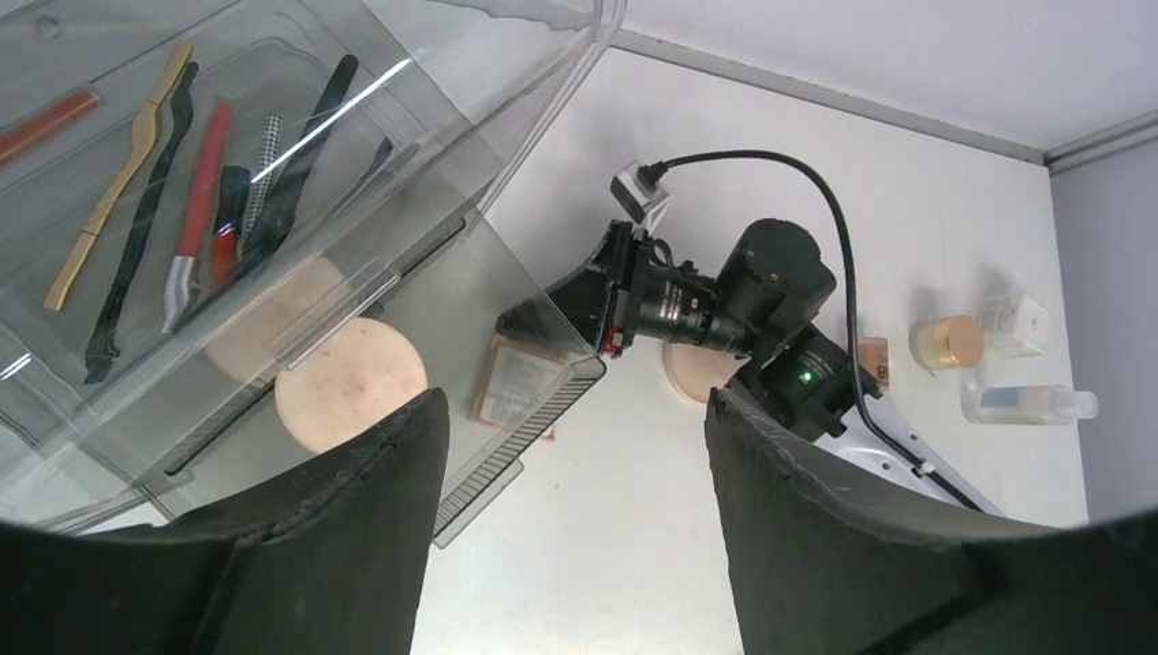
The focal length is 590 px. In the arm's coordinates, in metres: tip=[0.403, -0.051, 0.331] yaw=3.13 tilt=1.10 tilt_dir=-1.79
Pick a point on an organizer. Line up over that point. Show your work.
Organizer: pixel (163, 435)
Going straight down, the gripper lands at: (421, 425)
Offset right in the picture ≈ -0.129 m
Offset up in the picture ≈ -0.008 m
Picture right, in the arm's axes = (cos(yaw), sin(yaw)) = (cos(3.13), sin(3.13)) = (-1.000, 0.012)
Picture up, in the arm's axes = (-sin(yaw), cos(yaw)) = (-0.012, -1.000)
Move = offset right × picture right + offset up × picture up = -0.129 × (-1.000, 0.012) + (-0.008) × (-0.012, -1.000) = (0.129, 0.006) m
Goal = tip + move = (0.403, -0.051) + (0.129, 0.006) = (0.532, -0.045) m
Distance to move = √(0.129² + 0.006²) = 0.129 m
Lined up to begin with (within 0.02 m)? 0.129 ≥ 0.02, so no
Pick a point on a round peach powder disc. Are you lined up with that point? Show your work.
Round peach powder disc: pixel (359, 378)
Going straight down, the gripper lands at: (421, 425)
Offset right in the picture ≈ -0.047 m
Offset up in the picture ≈ 0.027 m
Picture right, in the arm's axes = (cos(yaw), sin(yaw)) = (cos(3.13), sin(3.13)) = (-1.000, 0.012)
Picture up, in the arm's axes = (-sin(yaw), cos(yaw)) = (-0.012, -1.000)
Move = offset right × picture right + offset up × picture up = -0.047 × (-1.000, 0.012) + 0.027 × (-0.012, -1.000) = (0.047, -0.028) m
Goal = tip + move = (0.403, -0.051) + (0.047, -0.028) = (0.450, -0.079) m
Distance to move = √(0.047² + (-0.028)²) = 0.055 m
Lined up (within 0.02 m)? 0.055 ≥ 0.02, so no
